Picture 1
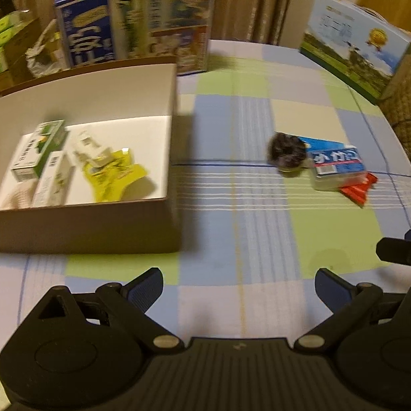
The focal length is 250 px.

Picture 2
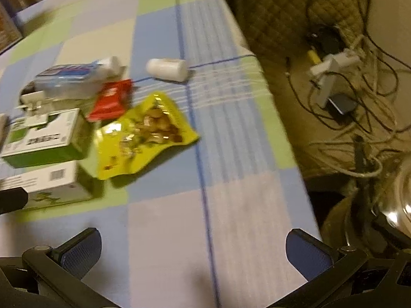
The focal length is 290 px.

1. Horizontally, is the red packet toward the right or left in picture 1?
right
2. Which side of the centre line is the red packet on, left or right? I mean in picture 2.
left
